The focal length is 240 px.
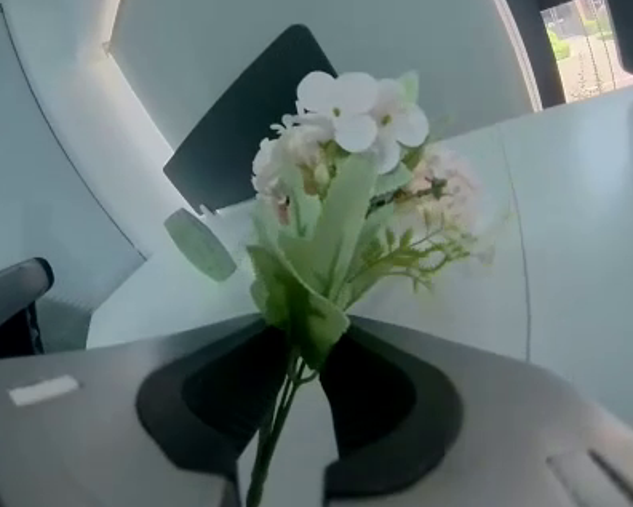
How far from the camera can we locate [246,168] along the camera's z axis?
529 millimetres

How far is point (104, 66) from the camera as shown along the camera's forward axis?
69.1 cm

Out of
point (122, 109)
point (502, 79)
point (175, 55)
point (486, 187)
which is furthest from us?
point (122, 109)

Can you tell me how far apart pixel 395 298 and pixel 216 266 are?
266 mm

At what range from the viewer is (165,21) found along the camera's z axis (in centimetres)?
45.6

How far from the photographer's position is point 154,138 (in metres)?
0.920

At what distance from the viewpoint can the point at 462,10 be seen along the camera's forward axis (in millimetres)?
229

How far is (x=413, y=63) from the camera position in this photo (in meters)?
0.335

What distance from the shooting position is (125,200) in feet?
2.878

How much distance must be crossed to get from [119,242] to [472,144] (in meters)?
1.232

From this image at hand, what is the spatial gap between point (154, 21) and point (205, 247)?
32.71 inches

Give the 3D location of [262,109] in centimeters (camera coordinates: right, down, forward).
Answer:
(-9.8, -25.3, 37.4)

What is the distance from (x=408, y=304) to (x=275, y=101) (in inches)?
14.45

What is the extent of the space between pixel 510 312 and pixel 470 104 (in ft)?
1.360

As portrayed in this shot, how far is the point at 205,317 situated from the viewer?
306 millimetres

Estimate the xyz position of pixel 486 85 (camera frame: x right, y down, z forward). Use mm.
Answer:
(307, -278, 305)

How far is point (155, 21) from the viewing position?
46.7cm

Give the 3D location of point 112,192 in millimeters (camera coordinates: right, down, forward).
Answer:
(-882, -217, 837)

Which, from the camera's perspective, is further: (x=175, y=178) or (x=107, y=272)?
(x=107, y=272)

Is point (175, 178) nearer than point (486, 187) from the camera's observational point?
No

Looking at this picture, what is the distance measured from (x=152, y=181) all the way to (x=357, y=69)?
100.9 centimetres

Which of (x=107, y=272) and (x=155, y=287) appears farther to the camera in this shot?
(x=107, y=272)

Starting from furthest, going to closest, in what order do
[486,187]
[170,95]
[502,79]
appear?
[170,95]
[502,79]
[486,187]
